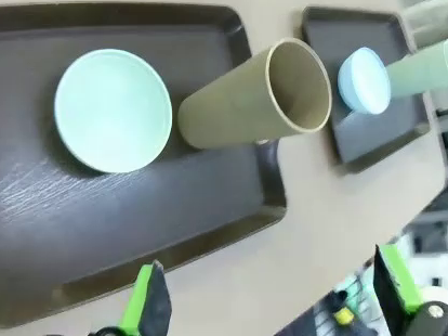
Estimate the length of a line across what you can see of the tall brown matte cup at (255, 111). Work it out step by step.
Physical span ≈ 7.9 cm
Edge pixels: (245, 60), (262, 142)
Span in pixels = √((262 - 245)² + (142 - 60)²) = 84 px
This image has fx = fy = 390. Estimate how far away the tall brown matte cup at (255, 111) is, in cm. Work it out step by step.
Depth = focal length × physical span / span in pixels = 390 × 7.9 / 84 = 36.7 cm
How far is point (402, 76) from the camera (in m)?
0.72
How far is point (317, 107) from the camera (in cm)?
37.6
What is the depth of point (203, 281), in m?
0.44
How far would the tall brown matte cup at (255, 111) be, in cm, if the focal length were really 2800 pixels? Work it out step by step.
Depth = focal length × physical span / span in pixels = 2800 × 7.9 / 84 = 263.3 cm
